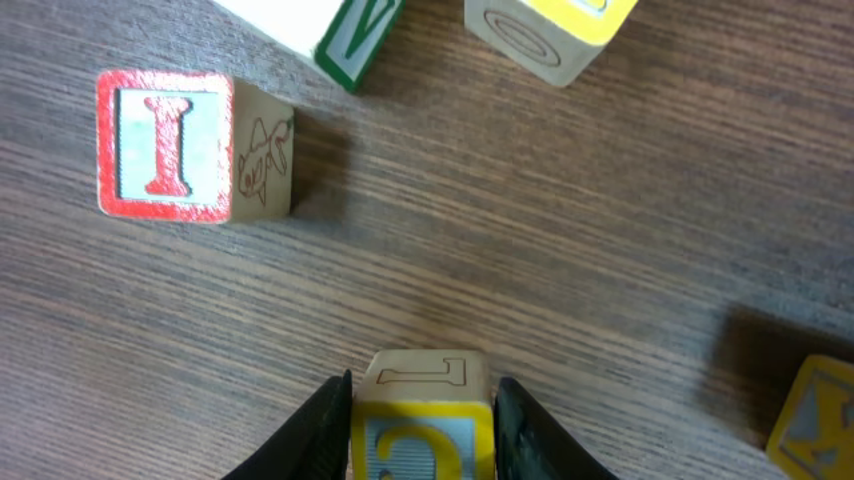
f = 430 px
Q: For a straight-on approach to the red-edged block at (194, 131), what lateral and vertical repositioning does the gripper need first, in mm? Answer in JSON. Positive means right and up.
A: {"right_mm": -46, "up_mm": 55}
Q: How close are the fingertips to the yellow block at (810, 444), distance-wise, in mm? Answer in JSON.
A: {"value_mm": 91}
Q: If the hand keeps moving straight where it points, how far until the fingertips are level with the red-edged block at (194, 131), in mm? Answer in JSON.
A: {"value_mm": 15}
